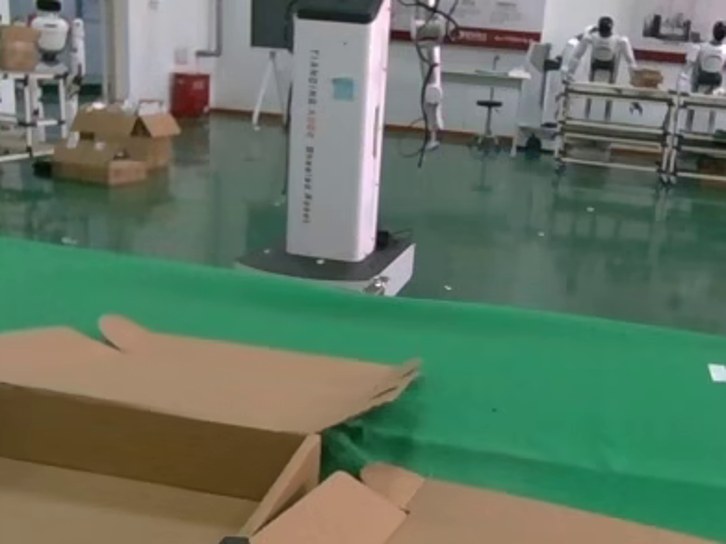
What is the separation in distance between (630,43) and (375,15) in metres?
4.217

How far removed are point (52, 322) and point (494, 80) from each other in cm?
596.9

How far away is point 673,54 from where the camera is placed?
19.165ft

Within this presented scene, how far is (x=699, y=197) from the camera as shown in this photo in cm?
513.4

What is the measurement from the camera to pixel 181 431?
48.5 cm

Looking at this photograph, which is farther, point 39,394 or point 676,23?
point 676,23

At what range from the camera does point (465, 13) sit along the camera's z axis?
6.312 meters

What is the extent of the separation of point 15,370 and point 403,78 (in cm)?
592.5

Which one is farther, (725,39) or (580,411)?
(725,39)

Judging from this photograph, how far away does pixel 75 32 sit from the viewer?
5334mm

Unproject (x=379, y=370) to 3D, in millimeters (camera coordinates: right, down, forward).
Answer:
(16, 88, 655)

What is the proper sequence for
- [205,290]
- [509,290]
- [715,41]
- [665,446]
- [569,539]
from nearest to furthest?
[569,539], [665,446], [205,290], [509,290], [715,41]

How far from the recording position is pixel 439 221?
4276 millimetres

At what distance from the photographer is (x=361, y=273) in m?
2.592

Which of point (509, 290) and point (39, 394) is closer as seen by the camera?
point (39, 394)

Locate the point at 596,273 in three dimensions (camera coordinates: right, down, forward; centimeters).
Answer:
(116.0, 1.0, 351.0)

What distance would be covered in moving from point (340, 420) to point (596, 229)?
4.031 metres

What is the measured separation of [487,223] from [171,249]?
1.777 metres

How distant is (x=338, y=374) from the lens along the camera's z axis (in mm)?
644

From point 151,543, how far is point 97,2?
669.7cm

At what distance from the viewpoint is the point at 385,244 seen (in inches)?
116.14

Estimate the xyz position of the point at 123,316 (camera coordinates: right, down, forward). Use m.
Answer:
(-0.240, 0.045, 0.771)

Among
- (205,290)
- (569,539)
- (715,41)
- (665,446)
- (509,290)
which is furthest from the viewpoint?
(715,41)
